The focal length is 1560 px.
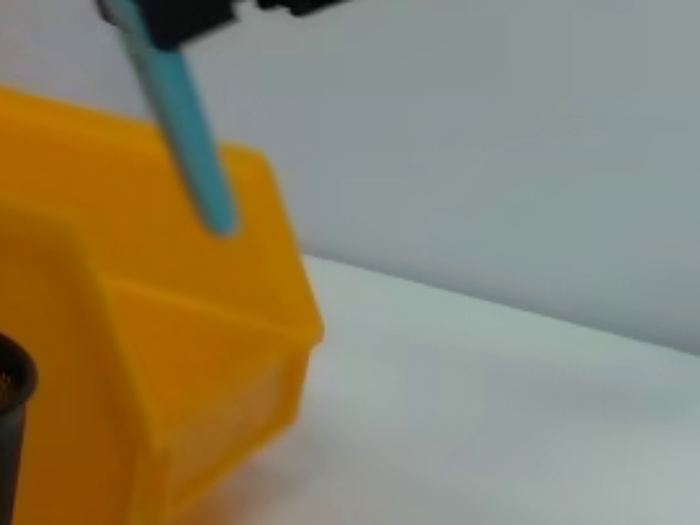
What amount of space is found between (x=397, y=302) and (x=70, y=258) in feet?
1.316

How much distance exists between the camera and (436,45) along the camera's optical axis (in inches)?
34.42

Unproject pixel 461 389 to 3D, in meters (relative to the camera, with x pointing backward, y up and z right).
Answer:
(-0.728, -0.059, 0.052)

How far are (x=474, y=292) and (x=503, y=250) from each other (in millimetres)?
29

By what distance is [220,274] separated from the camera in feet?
1.917

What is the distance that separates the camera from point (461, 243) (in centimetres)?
89.2

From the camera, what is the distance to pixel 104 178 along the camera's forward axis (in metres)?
0.591

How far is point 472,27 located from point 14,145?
340 millimetres

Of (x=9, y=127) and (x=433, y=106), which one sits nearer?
(x=9, y=127)

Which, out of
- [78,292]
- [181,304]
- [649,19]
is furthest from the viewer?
[649,19]

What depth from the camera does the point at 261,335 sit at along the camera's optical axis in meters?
0.578

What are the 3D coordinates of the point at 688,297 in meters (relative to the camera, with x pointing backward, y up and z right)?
(-0.858, -0.019, 0.186)

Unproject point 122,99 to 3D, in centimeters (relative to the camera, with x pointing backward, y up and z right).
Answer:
(-91.1, 9.5, -13.2)

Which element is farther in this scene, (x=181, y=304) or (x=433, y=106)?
(x=433, y=106)

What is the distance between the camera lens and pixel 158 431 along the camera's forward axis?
46.9 centimetres

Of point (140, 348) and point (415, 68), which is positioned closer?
point (140, 348)

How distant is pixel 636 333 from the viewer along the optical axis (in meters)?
0.869

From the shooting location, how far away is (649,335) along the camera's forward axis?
34.12 inches

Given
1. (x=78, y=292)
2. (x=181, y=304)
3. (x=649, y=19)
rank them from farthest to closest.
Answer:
(x=649, y=19) > (x=181, y=304) > (x=78, y=292)

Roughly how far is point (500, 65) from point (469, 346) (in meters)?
0.172

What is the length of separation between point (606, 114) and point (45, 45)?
0.300 meters

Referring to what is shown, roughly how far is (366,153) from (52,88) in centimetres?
18.3

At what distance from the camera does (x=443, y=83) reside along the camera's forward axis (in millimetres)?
878
